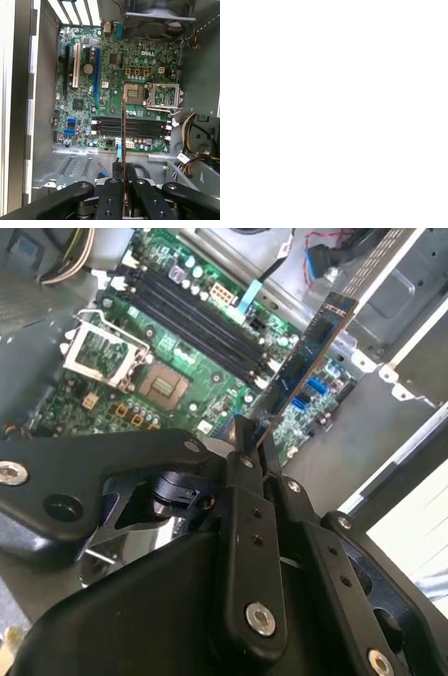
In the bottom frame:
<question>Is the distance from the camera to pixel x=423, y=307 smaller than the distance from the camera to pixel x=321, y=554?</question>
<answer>No</answer>
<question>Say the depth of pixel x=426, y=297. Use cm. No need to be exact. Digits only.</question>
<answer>34</answer>
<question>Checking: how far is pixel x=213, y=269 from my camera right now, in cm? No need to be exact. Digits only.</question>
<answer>32</answer>
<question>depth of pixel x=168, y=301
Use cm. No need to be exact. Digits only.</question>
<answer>33</answer>
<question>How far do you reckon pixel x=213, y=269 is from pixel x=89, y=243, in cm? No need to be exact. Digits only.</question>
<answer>11</answer>
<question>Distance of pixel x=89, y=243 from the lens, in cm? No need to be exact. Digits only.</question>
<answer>31</answer>
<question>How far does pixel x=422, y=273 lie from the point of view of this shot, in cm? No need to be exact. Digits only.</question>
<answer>33</answer>
